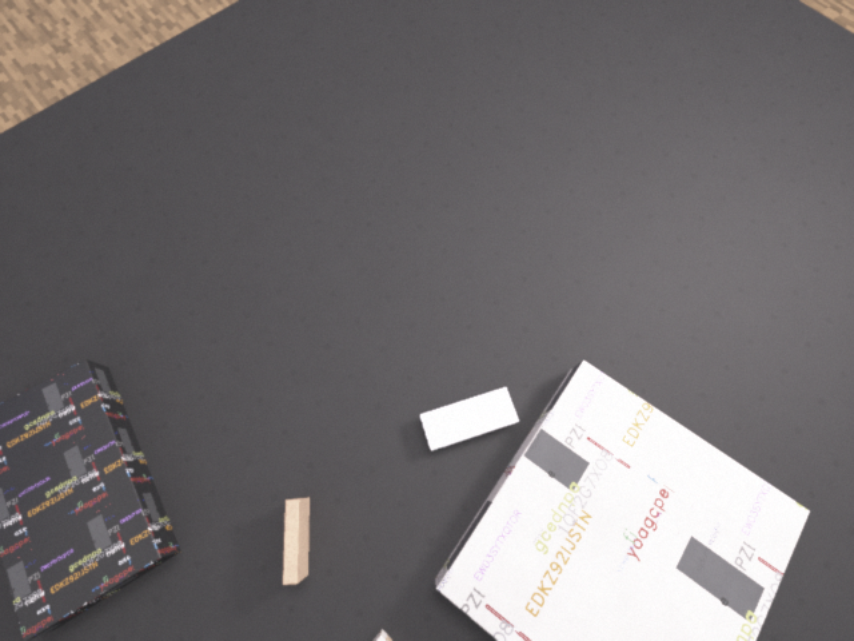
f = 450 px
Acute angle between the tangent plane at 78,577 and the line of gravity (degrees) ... 90 deg
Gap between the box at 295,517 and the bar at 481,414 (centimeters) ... 10.0 centimetres
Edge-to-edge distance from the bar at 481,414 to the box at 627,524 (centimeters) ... 1.4 centimetres
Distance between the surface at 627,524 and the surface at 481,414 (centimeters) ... 12.5 centimetres
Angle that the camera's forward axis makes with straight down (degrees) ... 19 deg
